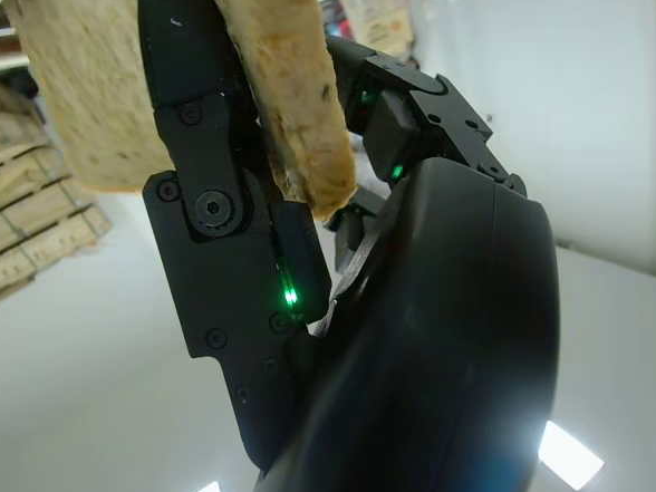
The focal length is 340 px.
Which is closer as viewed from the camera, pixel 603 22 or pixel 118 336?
pixel 603 22

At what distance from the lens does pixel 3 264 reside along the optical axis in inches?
98.00

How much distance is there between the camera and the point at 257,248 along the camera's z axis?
77 millimetres

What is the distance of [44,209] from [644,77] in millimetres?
3873

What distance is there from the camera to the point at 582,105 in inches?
73.99

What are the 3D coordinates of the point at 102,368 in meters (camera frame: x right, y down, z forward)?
(-2.082, 1.130, 3.084)

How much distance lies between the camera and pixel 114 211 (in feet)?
8.940

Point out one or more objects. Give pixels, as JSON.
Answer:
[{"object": "bread", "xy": [292, 95]}]

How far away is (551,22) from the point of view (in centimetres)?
177.8

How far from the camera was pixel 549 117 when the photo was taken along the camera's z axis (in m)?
2.092

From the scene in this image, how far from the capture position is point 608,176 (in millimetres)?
1980

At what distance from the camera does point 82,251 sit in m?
2.713

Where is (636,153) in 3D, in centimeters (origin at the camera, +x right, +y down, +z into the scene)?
(164.1, -49.3, 177.0)

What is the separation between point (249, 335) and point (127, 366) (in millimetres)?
3802

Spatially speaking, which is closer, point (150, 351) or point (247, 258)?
point (247, 258)

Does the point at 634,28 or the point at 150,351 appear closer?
the point at 634,28

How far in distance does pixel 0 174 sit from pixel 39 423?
7.274ft

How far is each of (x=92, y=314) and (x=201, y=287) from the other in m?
3.512
